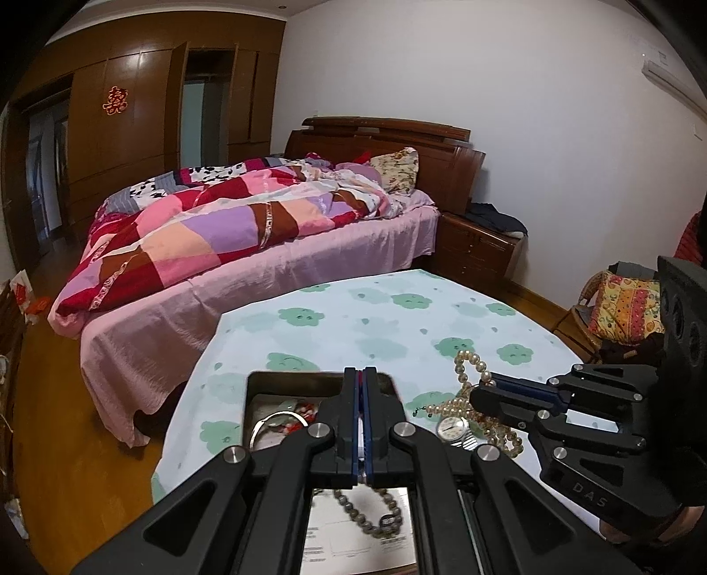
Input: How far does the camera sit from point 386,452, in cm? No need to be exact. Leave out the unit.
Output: 7
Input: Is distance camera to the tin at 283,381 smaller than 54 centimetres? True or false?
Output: True.
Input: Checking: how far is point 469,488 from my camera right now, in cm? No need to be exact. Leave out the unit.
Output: 6
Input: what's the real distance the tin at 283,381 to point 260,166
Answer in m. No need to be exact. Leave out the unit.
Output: 2.13
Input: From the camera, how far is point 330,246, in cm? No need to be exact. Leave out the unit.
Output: 106
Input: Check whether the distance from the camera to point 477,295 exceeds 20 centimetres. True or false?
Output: True.
